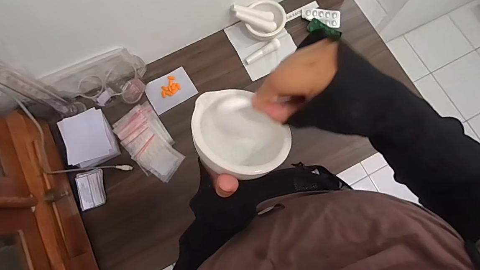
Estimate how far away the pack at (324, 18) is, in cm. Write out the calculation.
Edges: (301, 15), (340, 19)
Actual size ≈ 10.1 cm
Size in pixels = sqrt((340 - 301)^2 + (19 - 15)^2) = 39 px
Focal length ≈ 270 px
Distance from the camera = focal length * actual size / size in pixels = 270 * 10.1 / 39 = 69.9 cm
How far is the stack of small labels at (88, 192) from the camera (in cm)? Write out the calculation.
Edges: (88, 171), (95, 207)
Actual size ≈ 8.1 cm
Size in pixels = sqrt((95 - 88)^2 + (207 - 171)^2) = 37 px
Distance from the camera = focal length * actual size / size in pixels = 270 * 8.1 / 37 = 59.1 cm
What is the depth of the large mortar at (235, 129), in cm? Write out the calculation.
Edges: (192, 134), (291, 134)
Actual size ≈ 10.7 cm
Size in pixels = 291 - 192 = 99 px
Distance from the camera = focal length * actual size / size in pixels = 270 * 10.7 / 99 = 29.2 cm
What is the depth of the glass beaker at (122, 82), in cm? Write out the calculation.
Edges: (126, 61), (126, 103)
Actual size ≈ 9.7 cm
Size in pixels = 103 - 61 = 42 px
Distance from the camera = focal length * actual size / size in pixels = 270 * 9.7 / 42 = 62.4 cm
